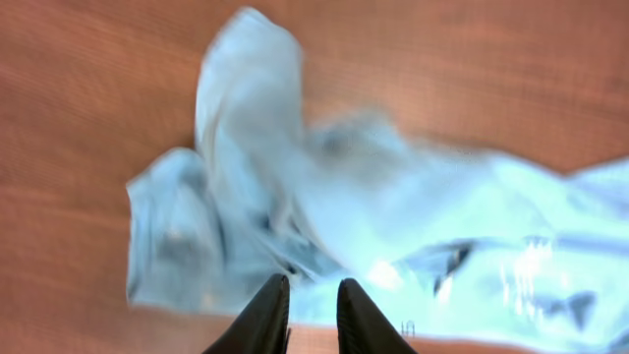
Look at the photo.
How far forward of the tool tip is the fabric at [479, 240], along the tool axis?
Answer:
182 millimetres more.
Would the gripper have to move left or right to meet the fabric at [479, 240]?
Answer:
Right, that's it.
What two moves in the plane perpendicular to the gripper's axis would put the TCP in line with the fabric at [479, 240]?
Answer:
Move the gripper 160 millimetres right and 119 millimetres down.
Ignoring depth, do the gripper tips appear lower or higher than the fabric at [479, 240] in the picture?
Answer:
In the picture, the gripper tips appear lower than the fabric at [479, 240].
